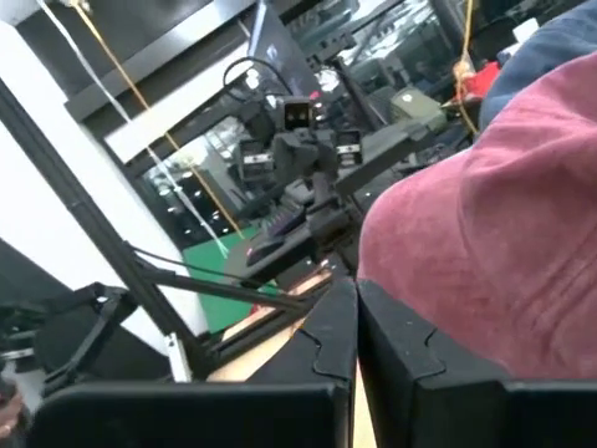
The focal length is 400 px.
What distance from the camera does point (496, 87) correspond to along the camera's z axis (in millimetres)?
278

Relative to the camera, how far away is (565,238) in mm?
108

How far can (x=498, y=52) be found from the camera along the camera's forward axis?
2.28 meters

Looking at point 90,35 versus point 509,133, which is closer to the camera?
point 509,133

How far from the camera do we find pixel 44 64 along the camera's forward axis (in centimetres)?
336.4

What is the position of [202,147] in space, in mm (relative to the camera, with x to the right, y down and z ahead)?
(-883, -707, 3787)

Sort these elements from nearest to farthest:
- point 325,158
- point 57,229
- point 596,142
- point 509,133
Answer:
1. point 596,142
2. point 509,133
3. point 325,158
4. point 57,229

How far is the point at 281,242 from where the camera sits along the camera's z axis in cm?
111.6

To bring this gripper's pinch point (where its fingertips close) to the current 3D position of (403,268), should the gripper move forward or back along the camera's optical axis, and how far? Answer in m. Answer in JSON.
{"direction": "forward", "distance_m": 0.074}

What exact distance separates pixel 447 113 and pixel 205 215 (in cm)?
235.5

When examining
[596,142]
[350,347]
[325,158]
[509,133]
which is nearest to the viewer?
[350,347]

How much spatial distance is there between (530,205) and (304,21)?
3.86 metres

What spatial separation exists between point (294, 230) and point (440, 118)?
2526 millimetres

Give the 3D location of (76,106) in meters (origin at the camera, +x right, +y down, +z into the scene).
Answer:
(-1.837, -0.976, 3.434)

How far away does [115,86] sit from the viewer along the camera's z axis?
3426 millimetres

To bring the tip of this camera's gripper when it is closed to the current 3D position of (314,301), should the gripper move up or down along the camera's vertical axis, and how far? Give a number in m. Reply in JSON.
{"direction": "down", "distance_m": 0.129}

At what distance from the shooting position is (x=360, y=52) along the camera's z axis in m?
3.58

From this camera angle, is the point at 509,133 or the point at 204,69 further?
the point at 204,69

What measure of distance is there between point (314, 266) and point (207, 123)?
302.9 centimetres

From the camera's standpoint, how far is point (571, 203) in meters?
0.11

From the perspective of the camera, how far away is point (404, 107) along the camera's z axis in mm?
3404

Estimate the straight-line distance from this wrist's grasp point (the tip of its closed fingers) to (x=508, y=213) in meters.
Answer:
0.06

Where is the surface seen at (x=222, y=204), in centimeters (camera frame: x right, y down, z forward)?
(-72.3, -18.4, 391.4)

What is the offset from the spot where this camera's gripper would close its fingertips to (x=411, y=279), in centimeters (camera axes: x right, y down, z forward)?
(3.3, 0.6, 6.8)

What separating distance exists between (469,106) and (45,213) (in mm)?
3180

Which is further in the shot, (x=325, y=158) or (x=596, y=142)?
(x=325, y=158)
